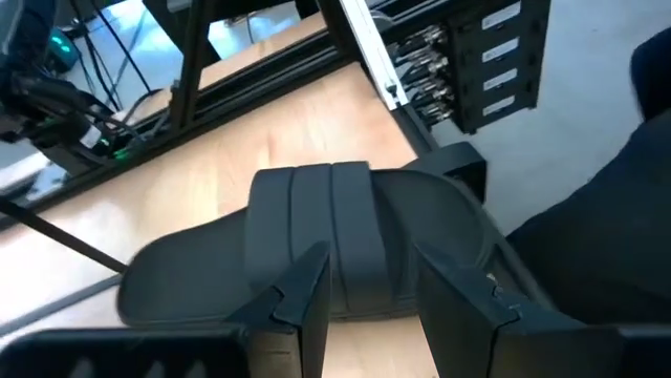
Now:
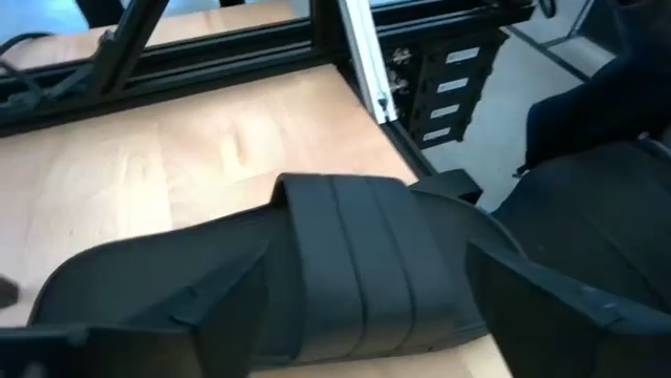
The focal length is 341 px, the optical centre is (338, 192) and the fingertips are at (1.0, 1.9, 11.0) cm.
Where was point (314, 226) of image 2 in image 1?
[264, 212]
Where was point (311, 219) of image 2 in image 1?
[264, 207]
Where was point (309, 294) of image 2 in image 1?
[246, 269]
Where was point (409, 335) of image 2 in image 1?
[347, 303]
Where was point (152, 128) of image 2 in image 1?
[213, 147]
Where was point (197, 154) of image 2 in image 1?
[241, 163]
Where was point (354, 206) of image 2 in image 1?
[307, 192]
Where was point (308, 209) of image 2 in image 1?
[265, 198]
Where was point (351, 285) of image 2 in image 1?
[284, 261]
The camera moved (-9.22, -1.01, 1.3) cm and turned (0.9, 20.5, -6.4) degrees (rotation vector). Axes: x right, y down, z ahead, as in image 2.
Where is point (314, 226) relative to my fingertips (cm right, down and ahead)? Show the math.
Match in image 1: (264, 212)
Lens distortion: small
Without the rotation = (264, 212) rotated by (-0.9, -20.5, 6.4) degrees = (116, 204)
Shift in x = 116 - 314 = -198 px
Pixels from centre = 116 - 338 = -222 px
Depth = (focal length * move right - pixels from centre * move ahead) / shift = (341 * (-9.22) - (-222) * 1.3) / (-198) = (-3144.02 - (-288.6)) / (-198) = -2855.42 / (-198) = 14.4 cm
Right of the camera = (x - centre x) * depth / focal length = (314 - 338) * 14.4 / 341 = -1.0 cm
Down from the camera = (y - centre y) * depth / focal length = (226 - 192) * 14.4 / 341 = 1.4 cm
From the fingertips = (right, down, depth) - fingertips = (-1.0, 1.4, 14.4) - (1.0, 1.9, 11.0) = (-2.0, -0.5, 3.4) cm
If I closed now, would that point be between the fingertips? no
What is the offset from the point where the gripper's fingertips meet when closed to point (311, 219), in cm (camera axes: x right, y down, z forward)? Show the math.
Match in image 1: (264, 207)
Lens distortion: small
Without the rotation = (264, 207) rotated by (-0.9, -20.5, 6.4) degrees = (117, 198)
Shift in x = 117 - 311 = -194 px
Pixels from centre = 117 - 338 = -221 px
Depth = (focal length * move right - pixels from centre * move ahead) / shift = (341 * (-9.22) - (-221) * 1.3) / (-194) = (-3144.02 - (-287.3)) / (-194) = -2856.72 / (-194) = 14.7 cm
Right of the camera = (x - centre x) * depth / focal length = (311 - 338) * 14.7 / 341 = -1.2 cm
Down from the camera = (y - centre y) * depth / focal length = (219 - 192) * 14.7 / 341 = 1.2 cm
From the fingertips = (right, down, depth) - fingertips = (-1.2, 1.2, 14.7) - (1.0, 1.9, 11.0) = (-2.2, -0.7, 3.7) cm
If I closed now, would that point be between the fingertips? no
